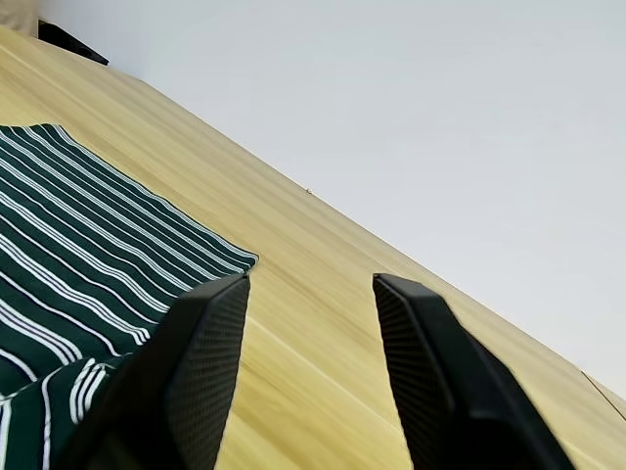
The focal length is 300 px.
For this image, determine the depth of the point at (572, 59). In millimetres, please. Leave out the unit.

516

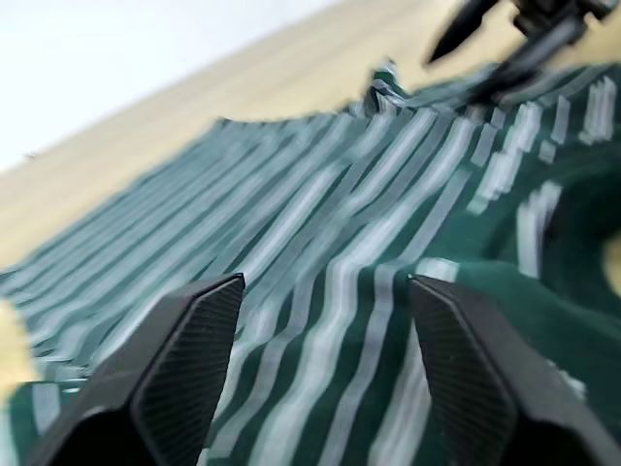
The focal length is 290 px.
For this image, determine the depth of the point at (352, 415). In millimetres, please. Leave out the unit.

105

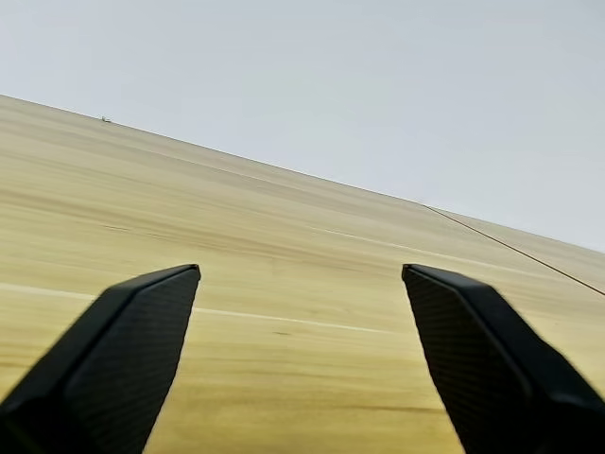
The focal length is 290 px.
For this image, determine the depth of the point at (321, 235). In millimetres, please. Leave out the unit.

332

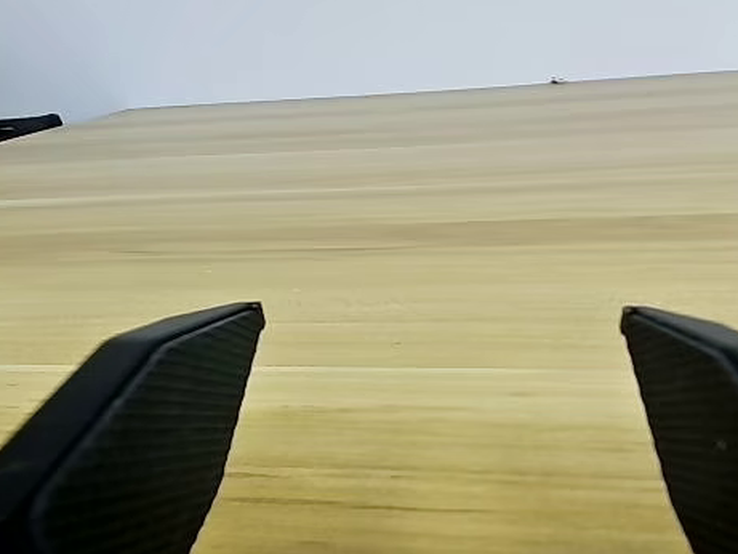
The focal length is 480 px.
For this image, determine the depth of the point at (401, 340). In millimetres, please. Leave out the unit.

192

